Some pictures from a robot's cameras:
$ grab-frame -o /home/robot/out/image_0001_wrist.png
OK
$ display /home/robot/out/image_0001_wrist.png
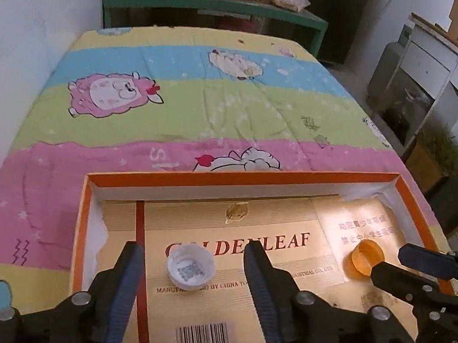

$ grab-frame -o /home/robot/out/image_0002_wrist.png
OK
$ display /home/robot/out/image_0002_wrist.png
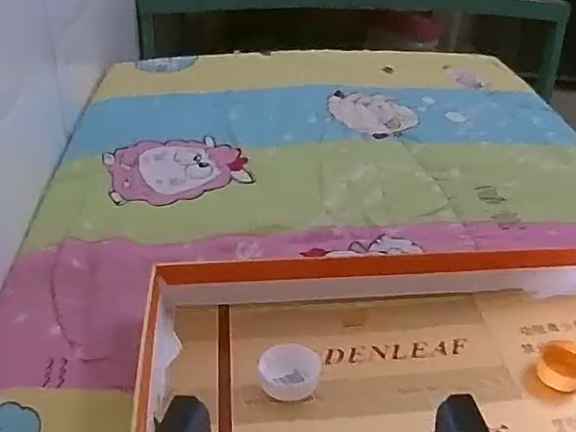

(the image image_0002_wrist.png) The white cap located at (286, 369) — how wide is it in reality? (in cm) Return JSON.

{"answer_cm": 3.1}

